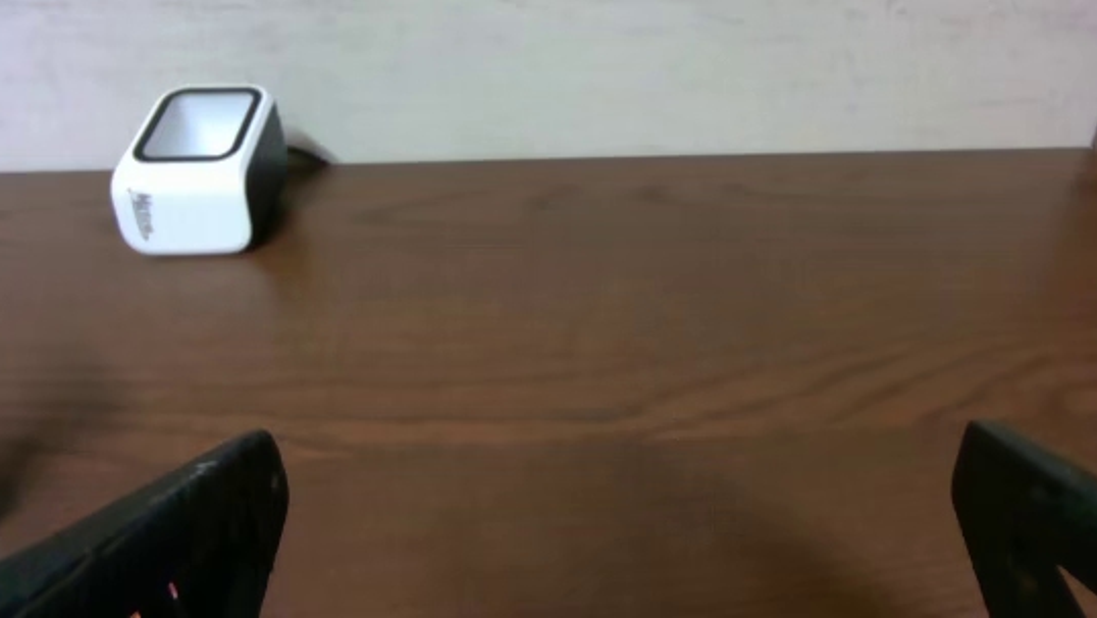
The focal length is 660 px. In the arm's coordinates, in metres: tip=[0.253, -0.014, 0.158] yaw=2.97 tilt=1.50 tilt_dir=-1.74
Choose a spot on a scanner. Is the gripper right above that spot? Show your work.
Scanner: pixel (194, 170)
Spot straight below the gripper: below the image
Offset right in the image ≈ -0.276 m
Offset up in the image ≈ 0.337 m
Image right, in the arm's axes = (cos(yaw), sin(yaw)) = (cos(2.97), sin(2.97)) = (-0.985, 0.171)
Image up, in the arm's axes = (-sin(yaw), cos(yaw)) = (-0.171, -0.985)
Move = offset right · image right + offset up · image up = -0.276 · (-0.985, 0.171) + 0.337 · (-0.171, -0.985) = (0.214, -0.379) m
Goal = tip + move = (0.253, -0.014) + (0.214, -0.379) = (0.467, -0.393) m
Length of the move = √(0.214² + (-0.379)²) = 0.435 m
Lined up (within 0.02 m)? 0.435 ≥ 0.02, so no
